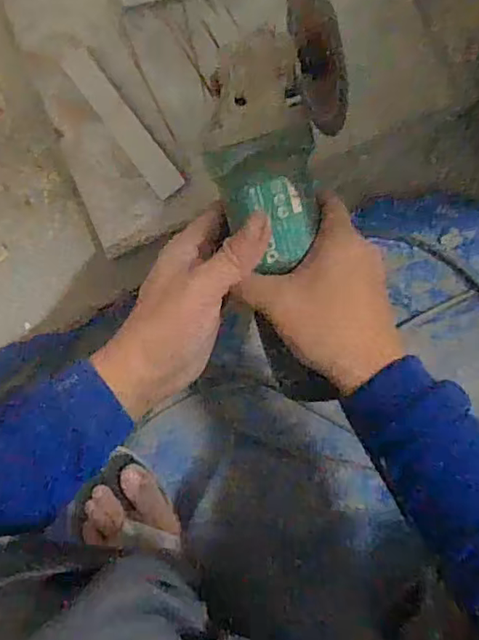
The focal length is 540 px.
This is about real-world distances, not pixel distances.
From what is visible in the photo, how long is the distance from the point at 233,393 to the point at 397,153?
0.952ft

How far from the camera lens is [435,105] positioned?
0.520m

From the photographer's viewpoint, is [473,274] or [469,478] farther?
[473,274]

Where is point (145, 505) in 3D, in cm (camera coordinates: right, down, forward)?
(-9.8, 18.6, 56.8)

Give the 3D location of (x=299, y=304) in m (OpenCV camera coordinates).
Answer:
(0.037, -0.011, 0.350)

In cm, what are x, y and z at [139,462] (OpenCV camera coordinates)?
(-10.4, 14.3, 56.5)

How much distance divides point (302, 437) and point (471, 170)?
0.316 meters

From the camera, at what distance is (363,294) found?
35.2 centimetres

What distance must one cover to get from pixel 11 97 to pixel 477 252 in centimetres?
48.1

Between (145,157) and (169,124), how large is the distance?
0.036 meters

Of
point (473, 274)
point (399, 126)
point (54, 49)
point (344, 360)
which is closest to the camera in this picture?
point (344, 360)

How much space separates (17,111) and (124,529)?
1.371 feet

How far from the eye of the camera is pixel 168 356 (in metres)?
0.349

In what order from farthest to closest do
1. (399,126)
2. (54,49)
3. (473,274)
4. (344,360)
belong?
1. (473,274)
2. (399,126)
3. (54,49)
4. (344,360)

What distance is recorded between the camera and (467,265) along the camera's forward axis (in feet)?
1.896

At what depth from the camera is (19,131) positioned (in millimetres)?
478

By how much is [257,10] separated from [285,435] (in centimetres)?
41.4

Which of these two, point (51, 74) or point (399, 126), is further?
point (399, 126)

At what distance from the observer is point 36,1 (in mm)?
445

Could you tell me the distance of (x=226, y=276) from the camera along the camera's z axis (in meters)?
0.339

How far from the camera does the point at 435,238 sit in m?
0.572

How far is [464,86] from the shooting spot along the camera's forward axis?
0.513m

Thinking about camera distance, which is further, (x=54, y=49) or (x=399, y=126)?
(x=399, y=126)
